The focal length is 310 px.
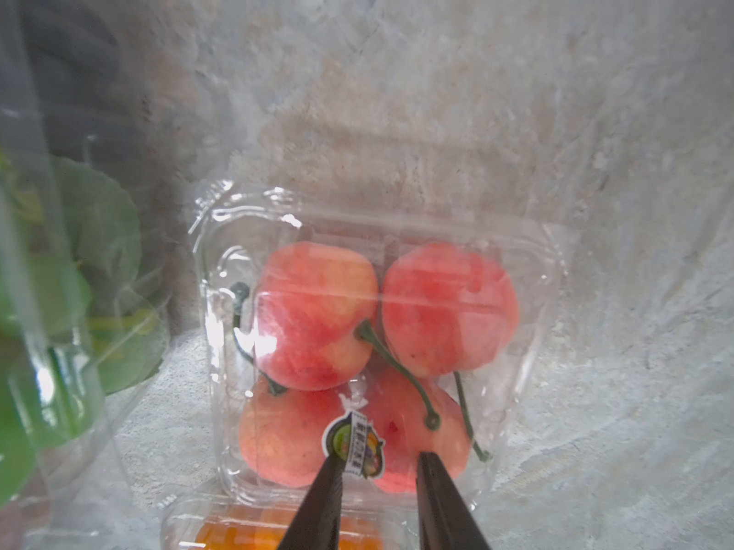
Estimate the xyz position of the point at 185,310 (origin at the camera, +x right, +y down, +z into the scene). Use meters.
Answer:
(-0.072, 0.014, 0.126)

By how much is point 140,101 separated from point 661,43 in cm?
16.6

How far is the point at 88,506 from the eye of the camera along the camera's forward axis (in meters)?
0.158

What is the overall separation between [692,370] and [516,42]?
0.499ft

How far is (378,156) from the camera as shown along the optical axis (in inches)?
4.28

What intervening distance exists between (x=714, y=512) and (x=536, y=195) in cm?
20.9

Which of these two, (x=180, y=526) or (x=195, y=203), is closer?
(x=195, y=203)

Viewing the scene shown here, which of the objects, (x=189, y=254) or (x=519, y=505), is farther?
(x=519, y=505)

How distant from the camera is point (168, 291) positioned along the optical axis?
123 mm

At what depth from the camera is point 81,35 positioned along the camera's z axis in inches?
3.82

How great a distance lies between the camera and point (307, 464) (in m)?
0.098

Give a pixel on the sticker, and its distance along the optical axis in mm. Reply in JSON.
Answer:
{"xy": [355, 444], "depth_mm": 95}

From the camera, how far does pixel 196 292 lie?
12.3 centimetres

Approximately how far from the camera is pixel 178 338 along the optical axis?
129 millimetres

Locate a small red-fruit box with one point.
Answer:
(381, 343)

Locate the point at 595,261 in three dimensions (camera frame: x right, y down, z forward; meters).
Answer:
(0.091, -0.005, 0.119)

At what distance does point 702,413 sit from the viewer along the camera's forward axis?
14.0 cm

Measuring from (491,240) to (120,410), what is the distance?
17.4cm

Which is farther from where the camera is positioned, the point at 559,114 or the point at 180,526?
the point at 180,526
